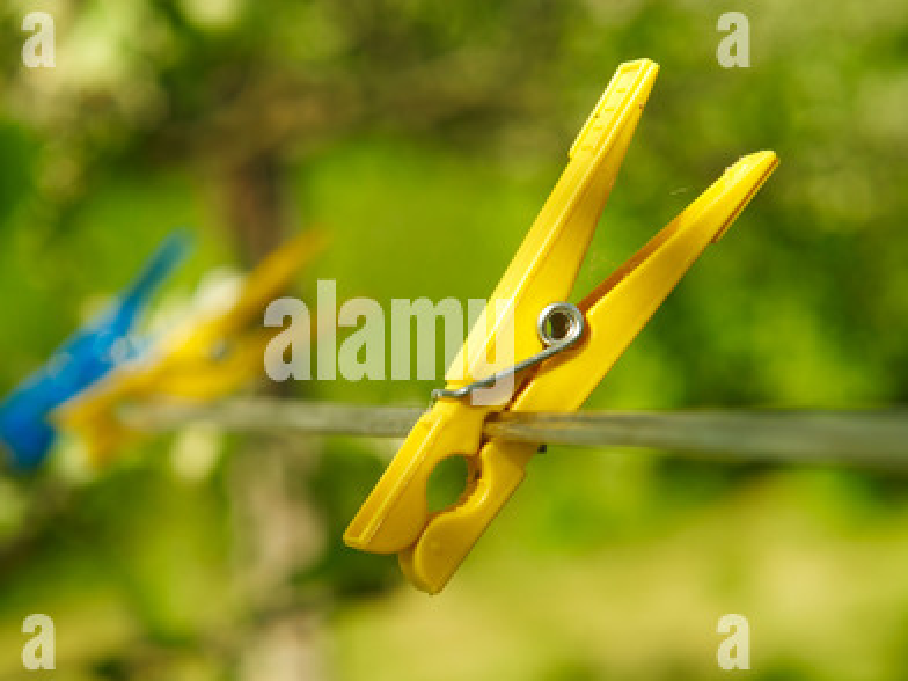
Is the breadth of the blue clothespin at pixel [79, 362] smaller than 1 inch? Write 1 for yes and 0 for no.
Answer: 1
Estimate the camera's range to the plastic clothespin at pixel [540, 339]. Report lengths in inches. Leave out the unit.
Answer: 8.7
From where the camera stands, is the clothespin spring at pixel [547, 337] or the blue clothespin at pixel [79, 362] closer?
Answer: clothespin spring
